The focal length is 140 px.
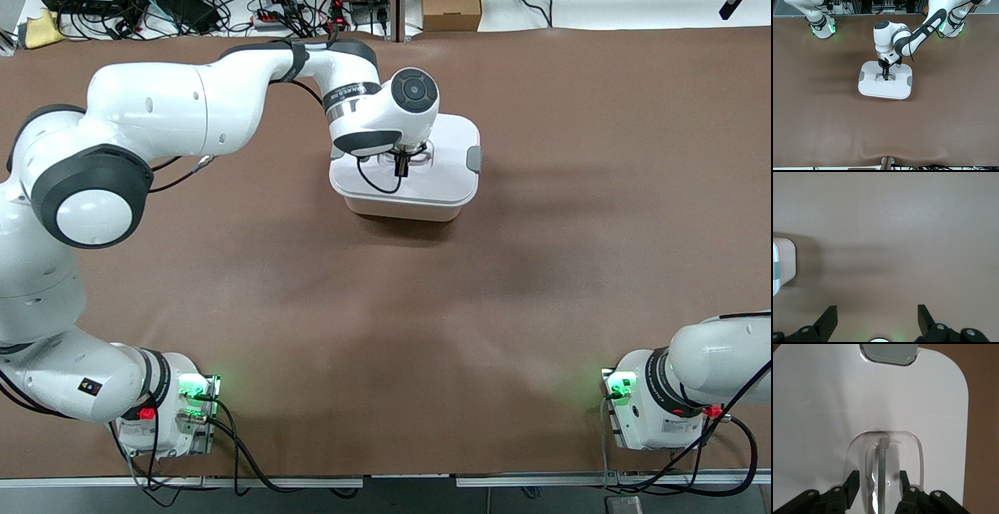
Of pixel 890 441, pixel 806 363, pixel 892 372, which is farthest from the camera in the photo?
pixel 890 441

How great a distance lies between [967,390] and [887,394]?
113mm

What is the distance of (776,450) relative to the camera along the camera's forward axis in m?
0.127

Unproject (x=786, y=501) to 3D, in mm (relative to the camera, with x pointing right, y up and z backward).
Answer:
(-101, -71, -136)

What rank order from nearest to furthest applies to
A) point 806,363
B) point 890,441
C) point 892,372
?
point 806,363, point 892,372, point 890,441

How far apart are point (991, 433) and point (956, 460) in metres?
0.304

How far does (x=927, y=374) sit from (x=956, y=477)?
0.490 ft

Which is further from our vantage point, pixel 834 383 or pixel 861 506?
pixel 861 506

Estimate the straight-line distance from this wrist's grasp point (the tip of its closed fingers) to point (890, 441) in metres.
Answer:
0.051

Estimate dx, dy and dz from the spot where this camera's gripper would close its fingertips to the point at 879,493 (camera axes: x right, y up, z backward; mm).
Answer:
(2, -9, 10)

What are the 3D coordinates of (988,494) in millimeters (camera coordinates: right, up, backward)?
(318, -198, -426)

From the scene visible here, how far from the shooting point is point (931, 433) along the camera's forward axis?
0.175 meters

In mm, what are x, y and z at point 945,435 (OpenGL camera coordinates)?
(79, -6, -182)

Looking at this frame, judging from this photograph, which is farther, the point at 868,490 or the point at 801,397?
the point at 868,490

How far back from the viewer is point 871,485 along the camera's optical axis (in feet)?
0.541

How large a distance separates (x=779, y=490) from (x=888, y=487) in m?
0.116

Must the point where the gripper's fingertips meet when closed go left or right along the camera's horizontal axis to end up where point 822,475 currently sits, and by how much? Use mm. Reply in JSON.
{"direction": "left", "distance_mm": 58}

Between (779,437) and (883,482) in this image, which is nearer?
(779,437)

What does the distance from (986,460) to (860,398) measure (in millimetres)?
442

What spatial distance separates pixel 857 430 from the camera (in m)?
0.148

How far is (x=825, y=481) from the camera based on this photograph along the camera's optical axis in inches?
5.74

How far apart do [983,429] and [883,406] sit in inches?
14.95

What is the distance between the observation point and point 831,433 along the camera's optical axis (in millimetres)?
140

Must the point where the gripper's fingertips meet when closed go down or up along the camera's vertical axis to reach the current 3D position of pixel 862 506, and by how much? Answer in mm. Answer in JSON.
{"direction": "down", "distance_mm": 29}

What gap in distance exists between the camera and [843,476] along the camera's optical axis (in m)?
0.150

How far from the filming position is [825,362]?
0.128 metres

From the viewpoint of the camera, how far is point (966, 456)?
0.389m
